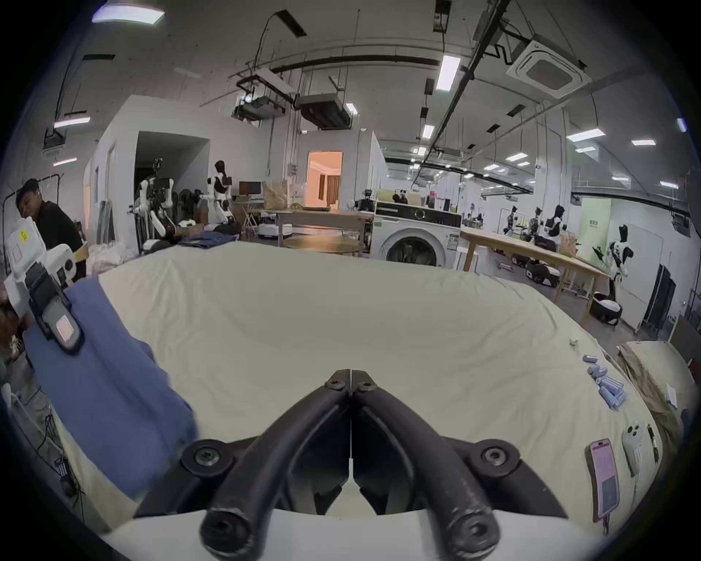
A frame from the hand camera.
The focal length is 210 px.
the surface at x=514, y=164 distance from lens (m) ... 5.47
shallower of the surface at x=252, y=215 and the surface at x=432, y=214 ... surface at x=432, y=214
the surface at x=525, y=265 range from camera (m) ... 3.69
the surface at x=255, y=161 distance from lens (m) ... 5.00
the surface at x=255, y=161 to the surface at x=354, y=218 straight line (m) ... 5.38
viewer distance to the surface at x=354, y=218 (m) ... 1.51
